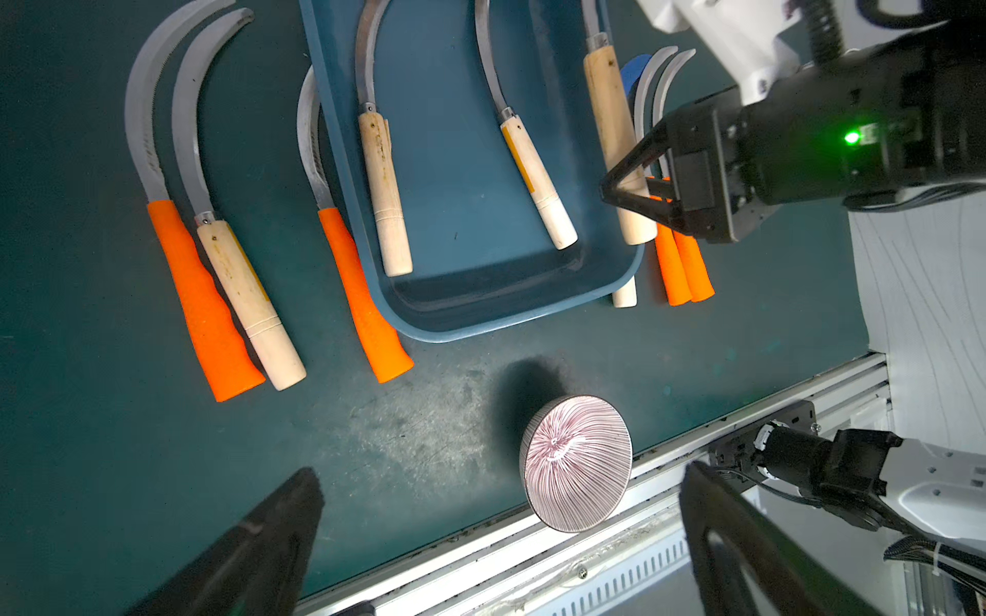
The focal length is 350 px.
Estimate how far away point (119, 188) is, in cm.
24.8
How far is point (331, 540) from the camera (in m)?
0.29
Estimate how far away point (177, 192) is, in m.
0.26
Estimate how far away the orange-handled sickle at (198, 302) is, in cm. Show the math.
Physical size: about 14.4 cm
Edge pixels: (150, 203), (242, 392)
Size in pixels = sqrt((242 - 150)^2 + (392 - 203)^2) = 210 px
Depth = focal length * physical size / size in pixels = 350 * 14.4 / 210 = 24.0 cm
